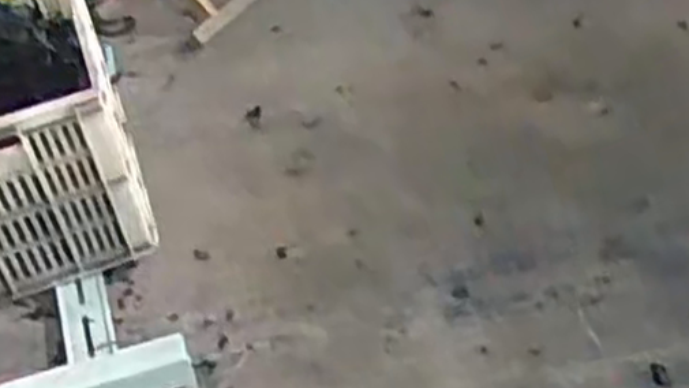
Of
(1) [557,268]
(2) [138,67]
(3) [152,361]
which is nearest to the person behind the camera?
(3) [152,361]

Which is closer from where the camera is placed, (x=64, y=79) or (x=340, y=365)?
(x=340, y=365)

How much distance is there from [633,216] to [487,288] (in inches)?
9.95

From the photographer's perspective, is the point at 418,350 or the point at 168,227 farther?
the point at 168,227

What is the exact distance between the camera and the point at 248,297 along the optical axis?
4.813 feet

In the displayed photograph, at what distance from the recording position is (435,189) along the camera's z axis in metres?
1.63

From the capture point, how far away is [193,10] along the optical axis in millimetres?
2121

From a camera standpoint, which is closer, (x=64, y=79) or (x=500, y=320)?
(x=500, y=320)

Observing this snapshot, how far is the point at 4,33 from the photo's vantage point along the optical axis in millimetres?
1639

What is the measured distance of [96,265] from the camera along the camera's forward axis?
1532 millimetres

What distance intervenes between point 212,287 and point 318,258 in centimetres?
16.1

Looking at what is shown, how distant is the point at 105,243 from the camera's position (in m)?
1.52

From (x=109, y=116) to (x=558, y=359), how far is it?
0.68 m

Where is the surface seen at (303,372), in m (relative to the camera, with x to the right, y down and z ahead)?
(-0.055, 0.237, 1.375)

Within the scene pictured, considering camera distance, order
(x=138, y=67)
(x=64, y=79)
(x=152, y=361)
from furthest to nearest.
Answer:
(x=138, y=67) → (x=64, y=79) → (x=152, y=361)

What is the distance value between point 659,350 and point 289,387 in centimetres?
47.6

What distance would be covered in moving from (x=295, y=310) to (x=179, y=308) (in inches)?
6.60

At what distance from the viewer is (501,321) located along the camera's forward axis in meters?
1.41

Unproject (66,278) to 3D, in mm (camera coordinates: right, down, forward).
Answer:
(-419, 127, 1535)

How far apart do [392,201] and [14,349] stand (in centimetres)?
61.2

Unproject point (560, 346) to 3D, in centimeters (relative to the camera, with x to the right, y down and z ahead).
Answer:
(28.1, 19.9, 137.2)

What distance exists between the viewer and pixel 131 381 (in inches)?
52.18

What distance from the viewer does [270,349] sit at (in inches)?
55.05
